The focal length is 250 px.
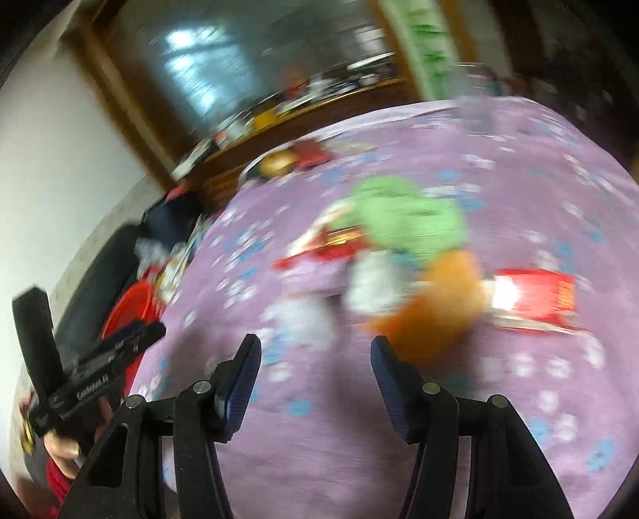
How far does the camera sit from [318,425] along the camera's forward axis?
0.172 m

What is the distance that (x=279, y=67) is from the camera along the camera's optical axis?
744 millimetres

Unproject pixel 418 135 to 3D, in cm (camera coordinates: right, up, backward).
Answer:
(21.6, 29.3, -41.8)

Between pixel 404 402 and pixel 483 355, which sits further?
pixel 483 355

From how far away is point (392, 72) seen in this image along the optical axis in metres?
0.596

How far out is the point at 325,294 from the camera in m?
0.197

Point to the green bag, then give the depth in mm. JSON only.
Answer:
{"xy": [407, 215], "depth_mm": 190}

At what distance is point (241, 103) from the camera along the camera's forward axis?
91.4cm

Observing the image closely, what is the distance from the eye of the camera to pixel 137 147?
1070 millimetres

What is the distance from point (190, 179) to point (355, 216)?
4.249ft

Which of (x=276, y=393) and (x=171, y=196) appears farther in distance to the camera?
(x=171, y=196)

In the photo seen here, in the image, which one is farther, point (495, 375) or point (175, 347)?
point (175, 347)

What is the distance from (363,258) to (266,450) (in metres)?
0.185

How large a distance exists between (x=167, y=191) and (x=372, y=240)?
1582mm

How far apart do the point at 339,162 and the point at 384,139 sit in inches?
4.74

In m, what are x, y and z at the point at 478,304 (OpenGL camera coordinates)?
(0.127, -0.022, -0.160)

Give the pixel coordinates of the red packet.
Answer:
(535, 295)

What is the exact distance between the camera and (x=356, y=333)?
0.213m

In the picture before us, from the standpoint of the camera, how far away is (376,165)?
0.396 meters

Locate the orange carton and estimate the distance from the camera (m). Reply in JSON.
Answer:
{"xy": [431, 307], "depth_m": 0.160}
